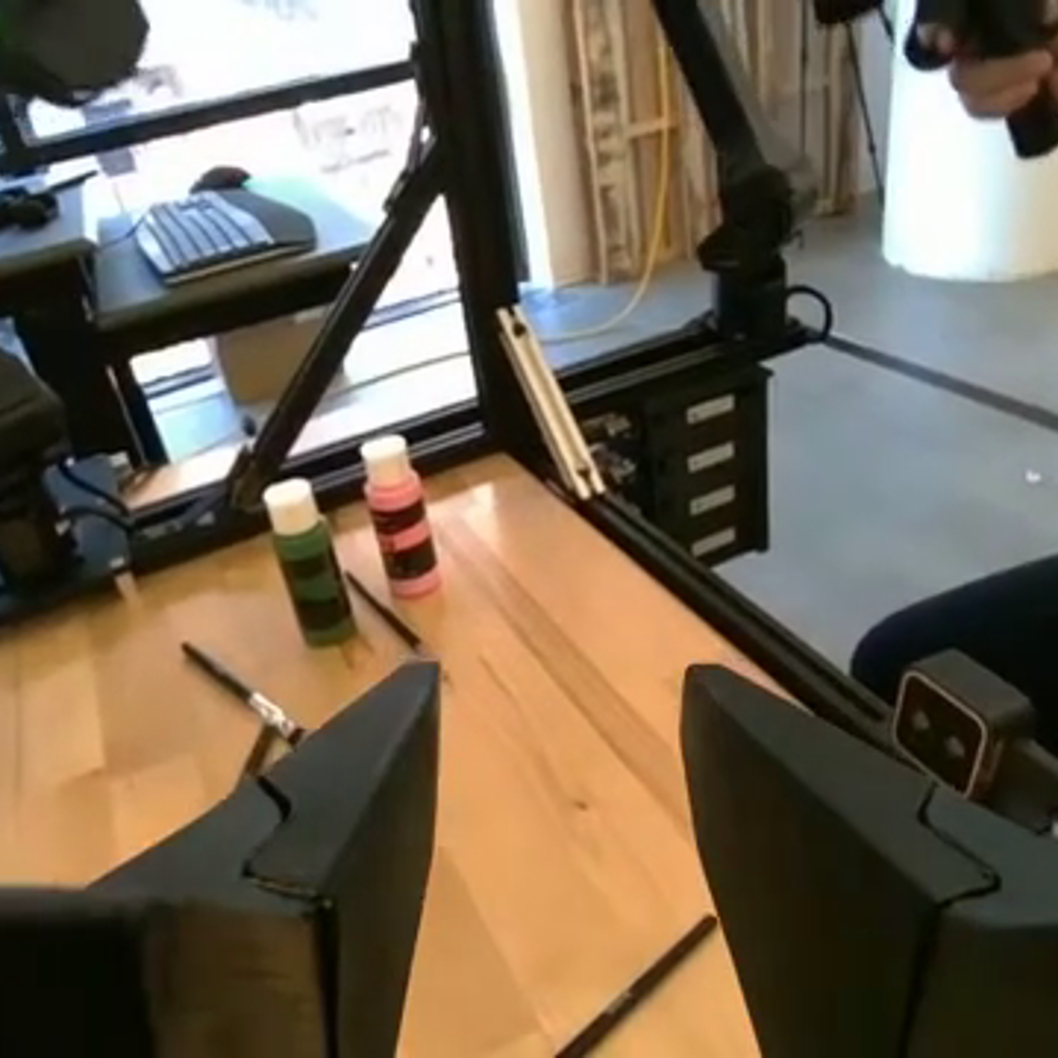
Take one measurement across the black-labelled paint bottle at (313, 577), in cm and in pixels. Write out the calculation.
True span ≈ 10.3 cm
Edges: (285, 483), (334, 644)
Span in pixels = √((334 - 285)² + (644 - 483)²) = 168 px
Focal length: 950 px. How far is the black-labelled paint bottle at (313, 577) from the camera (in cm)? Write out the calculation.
Depth = focal length × true span / span in pixels = 950 × 10.3 / 168 = 58.2 cm
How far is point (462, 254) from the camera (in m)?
0.670
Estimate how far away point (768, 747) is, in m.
0.082
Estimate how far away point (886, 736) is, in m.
0.435
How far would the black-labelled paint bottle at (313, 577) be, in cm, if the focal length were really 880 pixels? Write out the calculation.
Depth = focal length × true span / span in pixels = 880 × 10.3 / 168 = 54.0 cm
